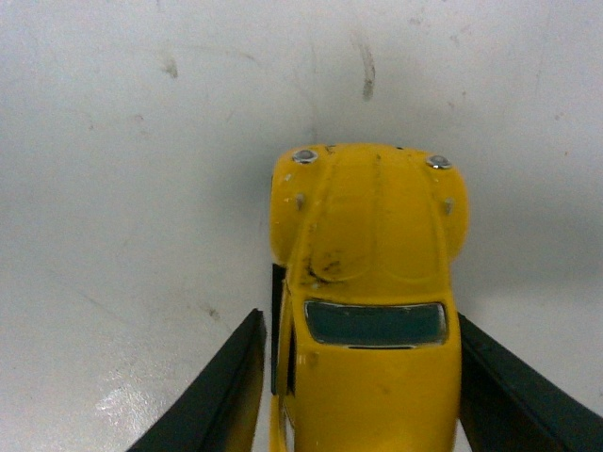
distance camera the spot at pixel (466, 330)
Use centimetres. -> 8.2
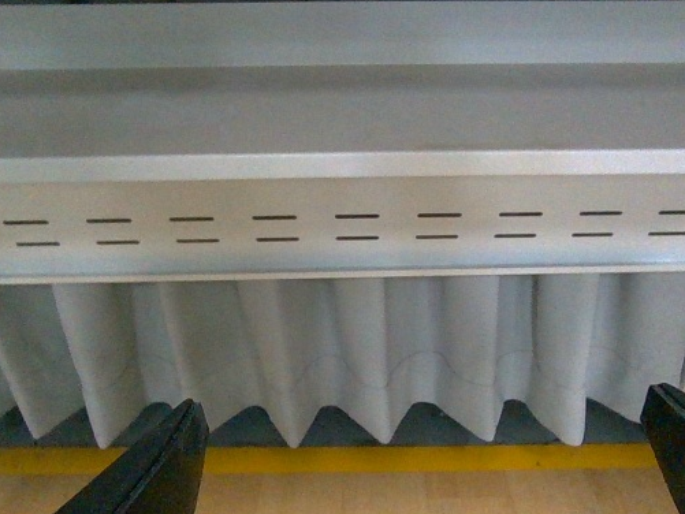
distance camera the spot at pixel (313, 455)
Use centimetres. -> 80.2
